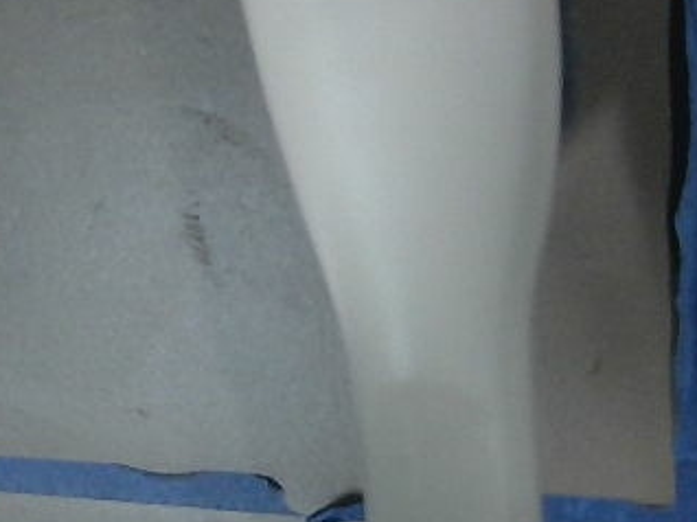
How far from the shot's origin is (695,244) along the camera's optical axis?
0.555 ft

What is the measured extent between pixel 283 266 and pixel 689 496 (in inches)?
3.41

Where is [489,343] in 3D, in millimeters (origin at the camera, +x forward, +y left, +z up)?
(122, -17, -10)

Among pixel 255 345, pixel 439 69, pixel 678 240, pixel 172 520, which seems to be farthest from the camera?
pixel 172 520

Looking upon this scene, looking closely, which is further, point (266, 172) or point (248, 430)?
point (248, 430)

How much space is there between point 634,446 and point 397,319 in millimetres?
82

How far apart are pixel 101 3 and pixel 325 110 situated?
8.6 centimetres

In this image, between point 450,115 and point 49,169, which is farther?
point 49,169

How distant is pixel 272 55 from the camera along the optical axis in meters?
0.122

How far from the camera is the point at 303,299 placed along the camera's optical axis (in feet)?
0.646

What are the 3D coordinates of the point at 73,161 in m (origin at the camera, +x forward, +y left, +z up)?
(0.202, 0.055, 0.020)

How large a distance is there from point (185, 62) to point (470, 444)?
0.321ft

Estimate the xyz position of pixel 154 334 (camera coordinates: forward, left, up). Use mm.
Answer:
(211, 41, -15)

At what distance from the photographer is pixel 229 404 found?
0.211 metres

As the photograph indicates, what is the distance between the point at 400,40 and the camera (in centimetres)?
11.4

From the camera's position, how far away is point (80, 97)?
19.6 cm

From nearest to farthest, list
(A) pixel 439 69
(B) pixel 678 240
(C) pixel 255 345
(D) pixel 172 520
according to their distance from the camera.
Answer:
(A) pixel 439 69, (B) pixel 678 240, (C) pixel 255 345, (D) pixel 172 520

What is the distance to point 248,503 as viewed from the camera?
0.719 ft

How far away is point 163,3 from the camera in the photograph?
0.184 m

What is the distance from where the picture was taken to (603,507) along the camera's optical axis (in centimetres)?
19.2

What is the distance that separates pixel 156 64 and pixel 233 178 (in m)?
0.025

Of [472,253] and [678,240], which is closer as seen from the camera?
[472,253]
